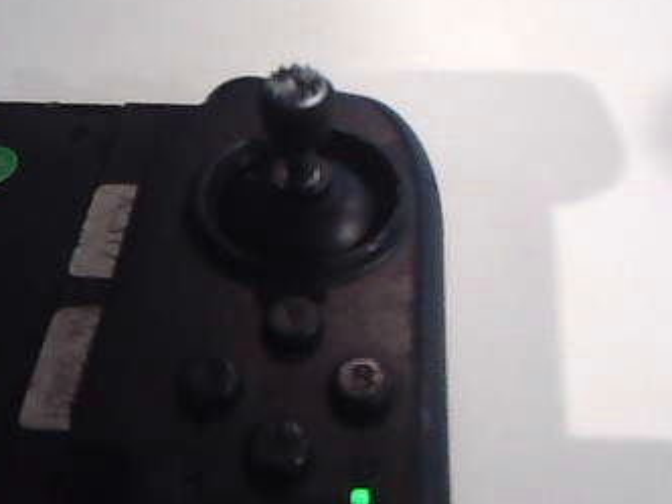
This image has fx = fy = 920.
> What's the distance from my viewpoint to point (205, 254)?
12.5 cm.
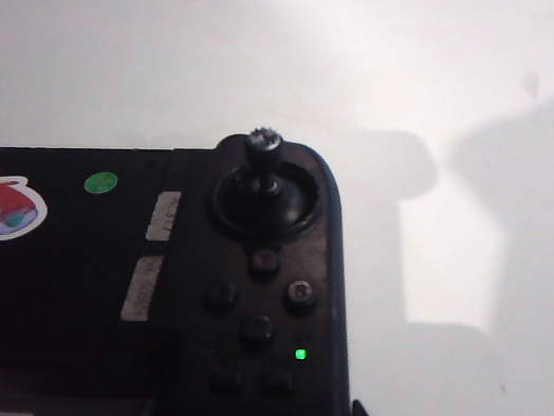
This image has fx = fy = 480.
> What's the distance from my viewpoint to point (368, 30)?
24.7 cm.
